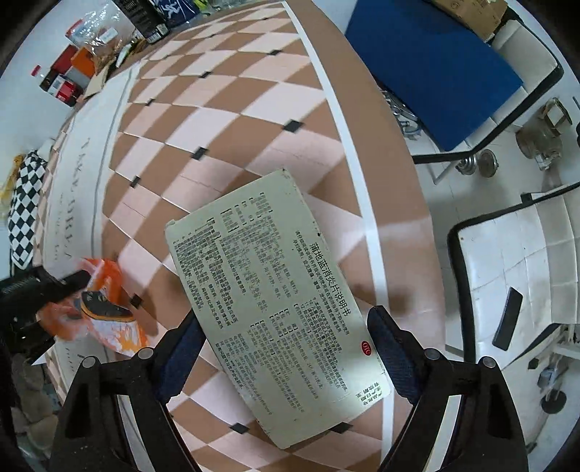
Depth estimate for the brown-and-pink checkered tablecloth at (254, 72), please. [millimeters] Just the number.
168
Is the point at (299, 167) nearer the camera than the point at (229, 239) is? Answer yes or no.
No.
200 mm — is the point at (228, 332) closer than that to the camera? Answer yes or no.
Yes.
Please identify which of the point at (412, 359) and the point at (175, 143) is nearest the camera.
point at (412, 359)
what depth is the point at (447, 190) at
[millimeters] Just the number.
804
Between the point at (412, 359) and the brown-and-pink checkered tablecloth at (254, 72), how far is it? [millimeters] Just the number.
247
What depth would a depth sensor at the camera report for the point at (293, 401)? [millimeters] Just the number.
86
